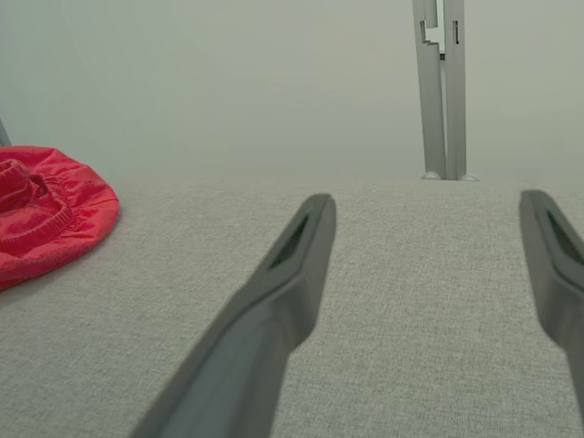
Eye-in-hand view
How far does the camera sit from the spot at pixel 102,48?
I'd estimate 999mm.
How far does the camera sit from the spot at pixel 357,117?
I'd estimate 822mm.
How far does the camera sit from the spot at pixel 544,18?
I'd estimate 595mm.
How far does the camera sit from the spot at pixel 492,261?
I'd estimate 337mm.
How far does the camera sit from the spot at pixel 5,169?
I'd estimate 486mm.
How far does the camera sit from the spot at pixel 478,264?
I'd estimate 337mm.
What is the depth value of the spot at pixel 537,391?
Approximately 239mm.
